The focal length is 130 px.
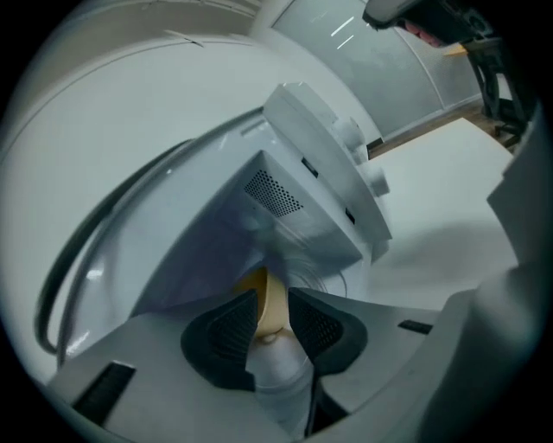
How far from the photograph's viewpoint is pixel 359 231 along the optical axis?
154mm

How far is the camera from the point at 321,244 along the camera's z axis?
0.533 ft

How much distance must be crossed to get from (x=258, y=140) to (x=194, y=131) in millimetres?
470

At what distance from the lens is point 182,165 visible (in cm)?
6.9

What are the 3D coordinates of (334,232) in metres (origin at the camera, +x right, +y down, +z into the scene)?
(0.064, 0.012, 0.137)

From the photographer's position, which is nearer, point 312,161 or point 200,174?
point 200,174

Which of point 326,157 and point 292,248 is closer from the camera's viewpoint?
point 326,157

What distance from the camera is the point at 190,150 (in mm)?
69

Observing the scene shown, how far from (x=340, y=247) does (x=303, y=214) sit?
6.7cm

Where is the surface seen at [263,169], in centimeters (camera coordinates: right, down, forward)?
(-1.2, -4.8, 11.4)

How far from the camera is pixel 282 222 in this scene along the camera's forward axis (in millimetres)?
167

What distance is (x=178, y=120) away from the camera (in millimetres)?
348

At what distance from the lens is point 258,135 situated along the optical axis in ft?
0.36

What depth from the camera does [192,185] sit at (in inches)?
2.85

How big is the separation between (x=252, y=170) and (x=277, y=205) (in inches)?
1.88

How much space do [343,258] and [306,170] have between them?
0.12m

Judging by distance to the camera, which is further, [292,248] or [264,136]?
[292,248]

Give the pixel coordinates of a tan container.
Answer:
[271, 311]
